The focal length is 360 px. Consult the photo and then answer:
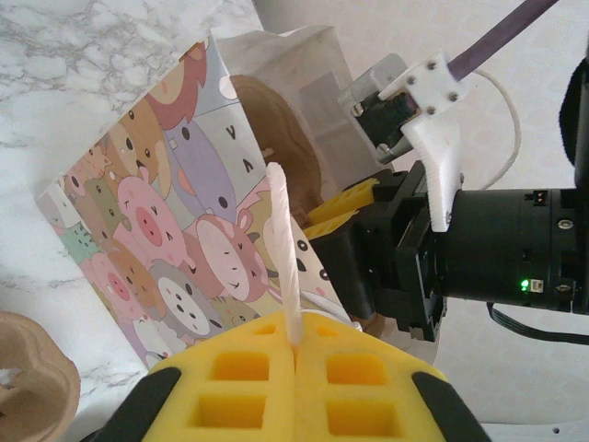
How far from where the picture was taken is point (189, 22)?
1.676 feet

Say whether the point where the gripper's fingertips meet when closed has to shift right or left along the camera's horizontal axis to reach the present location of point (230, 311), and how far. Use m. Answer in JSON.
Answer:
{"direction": "left", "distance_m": 0.034}

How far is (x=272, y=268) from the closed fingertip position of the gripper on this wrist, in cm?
5.7

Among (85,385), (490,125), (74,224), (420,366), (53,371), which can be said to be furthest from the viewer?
(490,125)

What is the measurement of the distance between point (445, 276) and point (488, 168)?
49.6 cm

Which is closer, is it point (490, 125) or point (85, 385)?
point (85, 385)

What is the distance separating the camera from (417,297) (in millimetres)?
159

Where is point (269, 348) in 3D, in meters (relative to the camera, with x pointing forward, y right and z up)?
(0.072, -0.005, -0.026)

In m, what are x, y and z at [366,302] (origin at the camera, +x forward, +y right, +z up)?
(0.193, 0.039, -0.044)

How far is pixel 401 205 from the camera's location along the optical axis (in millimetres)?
178

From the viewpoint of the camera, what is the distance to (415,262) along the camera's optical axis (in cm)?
14.9

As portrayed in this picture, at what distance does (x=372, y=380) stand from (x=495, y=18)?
2.041 feet

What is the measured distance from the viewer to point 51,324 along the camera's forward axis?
301 mm

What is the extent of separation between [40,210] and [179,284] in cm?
19.0

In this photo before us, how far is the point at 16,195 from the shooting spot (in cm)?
30.5

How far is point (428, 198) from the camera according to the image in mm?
176

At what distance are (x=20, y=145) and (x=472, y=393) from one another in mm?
849

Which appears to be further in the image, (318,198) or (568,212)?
(318,198)

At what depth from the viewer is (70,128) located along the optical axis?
1.157 feet

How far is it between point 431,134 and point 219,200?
0.306 feet

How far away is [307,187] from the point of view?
0.265 metres

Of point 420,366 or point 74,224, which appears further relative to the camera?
point 74,224

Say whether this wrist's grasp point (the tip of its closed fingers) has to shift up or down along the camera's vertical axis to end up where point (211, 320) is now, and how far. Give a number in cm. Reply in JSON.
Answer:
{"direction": "down", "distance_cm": 3.0}

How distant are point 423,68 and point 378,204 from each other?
0.073 meters

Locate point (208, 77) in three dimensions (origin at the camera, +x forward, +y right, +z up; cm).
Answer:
(12.5, -3.0, 4.9)

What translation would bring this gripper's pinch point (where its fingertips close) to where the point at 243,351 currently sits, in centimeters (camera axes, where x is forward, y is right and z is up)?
(-2.4, -1.1, 0.4)

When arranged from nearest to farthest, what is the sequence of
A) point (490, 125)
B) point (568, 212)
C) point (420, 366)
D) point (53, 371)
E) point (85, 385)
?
point (420, 366)
point (568, 212)
point (53, 371)
point (85, 385)
point (490, 125)
